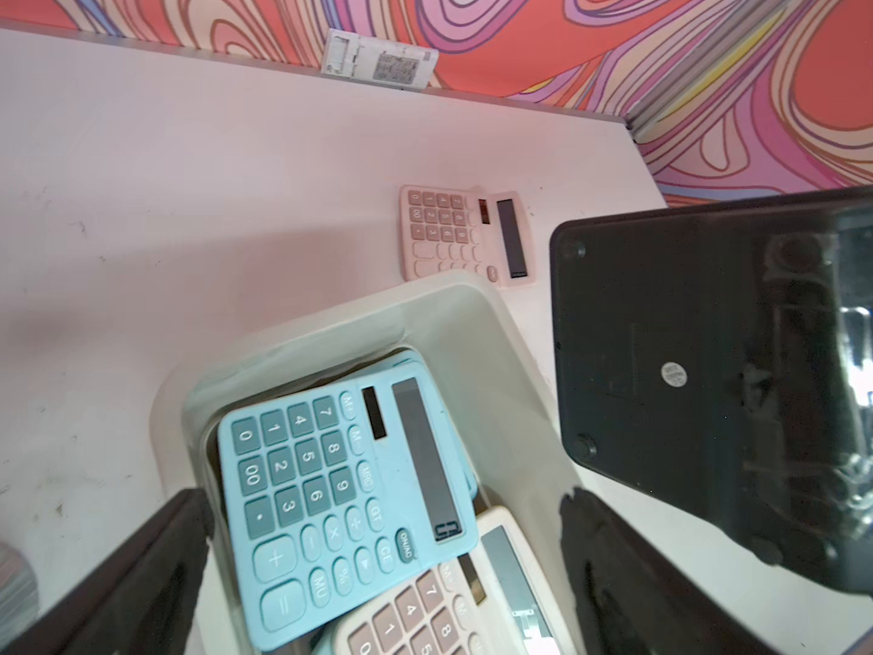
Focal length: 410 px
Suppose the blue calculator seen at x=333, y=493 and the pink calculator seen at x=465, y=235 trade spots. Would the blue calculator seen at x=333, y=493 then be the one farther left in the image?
no
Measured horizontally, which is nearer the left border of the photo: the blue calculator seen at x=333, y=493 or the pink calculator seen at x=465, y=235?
the blue calculator
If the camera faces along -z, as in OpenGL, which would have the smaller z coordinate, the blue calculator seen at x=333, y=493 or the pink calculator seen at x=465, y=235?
the pink calculator
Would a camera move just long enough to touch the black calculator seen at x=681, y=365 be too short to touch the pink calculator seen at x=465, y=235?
yes
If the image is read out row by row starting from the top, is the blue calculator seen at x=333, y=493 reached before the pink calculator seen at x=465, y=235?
no
